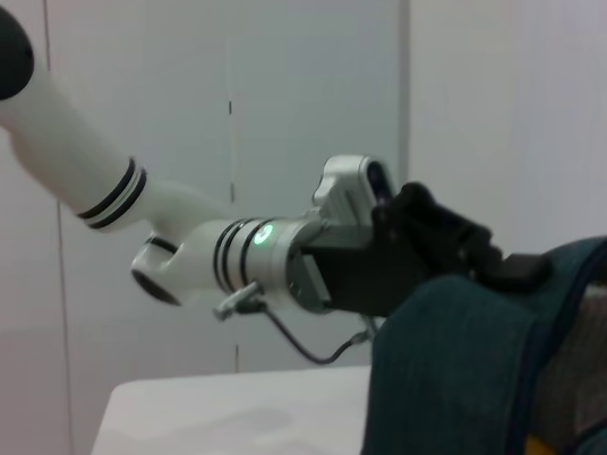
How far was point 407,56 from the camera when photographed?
1.478 meters

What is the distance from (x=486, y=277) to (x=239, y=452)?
1.093 feet

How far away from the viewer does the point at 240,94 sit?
1481 millimetres

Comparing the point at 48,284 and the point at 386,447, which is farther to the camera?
the point at 48,284

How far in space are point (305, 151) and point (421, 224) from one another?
117.1 centimetres

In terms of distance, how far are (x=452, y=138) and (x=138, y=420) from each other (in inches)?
31.84

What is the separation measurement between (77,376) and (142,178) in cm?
121.8

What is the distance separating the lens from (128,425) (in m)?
0.634

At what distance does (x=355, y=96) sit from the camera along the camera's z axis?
148.8 centimetres

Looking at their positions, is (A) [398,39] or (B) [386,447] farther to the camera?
(A) [398,39]

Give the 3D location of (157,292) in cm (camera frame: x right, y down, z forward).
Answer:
(-10.9, 4.9, 51.3)

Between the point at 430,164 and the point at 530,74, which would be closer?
the point at 530,74

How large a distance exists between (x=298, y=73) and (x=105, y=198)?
1.072m

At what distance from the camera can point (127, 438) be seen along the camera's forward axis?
1.986 feet

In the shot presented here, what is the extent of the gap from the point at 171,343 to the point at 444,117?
31.15 inches

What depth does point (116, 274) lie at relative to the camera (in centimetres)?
154.0

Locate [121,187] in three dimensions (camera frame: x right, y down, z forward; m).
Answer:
(-0.123, -0.027, 0.464)

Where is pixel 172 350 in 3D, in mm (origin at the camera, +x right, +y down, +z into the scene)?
(-301, 283, 1572)

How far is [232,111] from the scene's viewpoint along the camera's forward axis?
1.485 metres

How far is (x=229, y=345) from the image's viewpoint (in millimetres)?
1577

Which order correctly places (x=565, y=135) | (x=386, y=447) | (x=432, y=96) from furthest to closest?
(x=432, y=96), (x=565, y=135), (x=386, y=447)

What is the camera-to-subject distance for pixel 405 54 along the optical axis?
147.9 cm

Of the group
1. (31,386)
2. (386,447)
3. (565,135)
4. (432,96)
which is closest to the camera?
(386,447)
